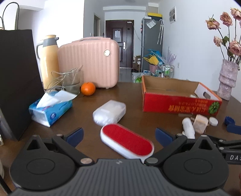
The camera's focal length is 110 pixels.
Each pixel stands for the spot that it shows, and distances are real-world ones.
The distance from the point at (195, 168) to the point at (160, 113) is 0.332 meters.
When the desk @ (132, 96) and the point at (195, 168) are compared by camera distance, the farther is the desk @ (132, 96).
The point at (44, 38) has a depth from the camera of 0.448 meters.
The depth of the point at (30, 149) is 0.063 meters.
